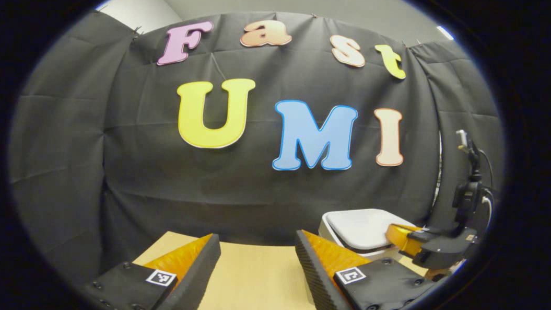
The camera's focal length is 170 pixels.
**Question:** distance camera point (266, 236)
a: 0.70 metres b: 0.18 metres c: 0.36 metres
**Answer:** a

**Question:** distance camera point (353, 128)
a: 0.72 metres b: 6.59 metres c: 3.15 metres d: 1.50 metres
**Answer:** a

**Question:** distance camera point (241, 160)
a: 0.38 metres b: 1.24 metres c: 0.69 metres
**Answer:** c

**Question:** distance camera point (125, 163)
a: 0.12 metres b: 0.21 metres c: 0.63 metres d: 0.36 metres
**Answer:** c

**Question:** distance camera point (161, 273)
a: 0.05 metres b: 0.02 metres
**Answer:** a

